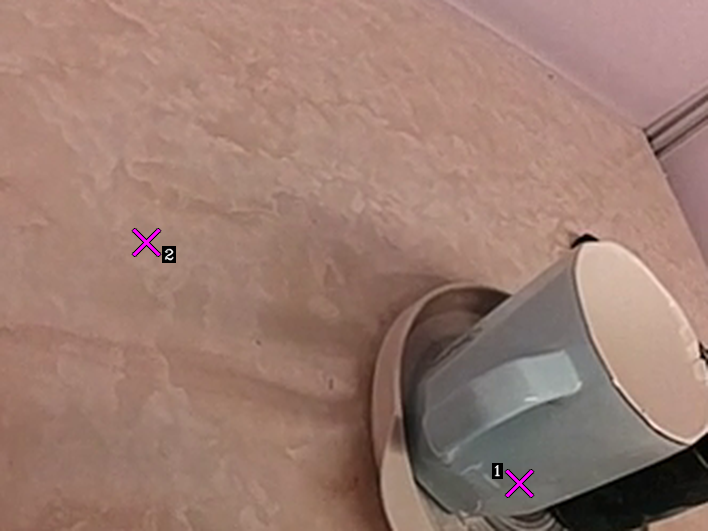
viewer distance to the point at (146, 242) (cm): 29.6
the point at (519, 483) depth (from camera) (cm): 26.1
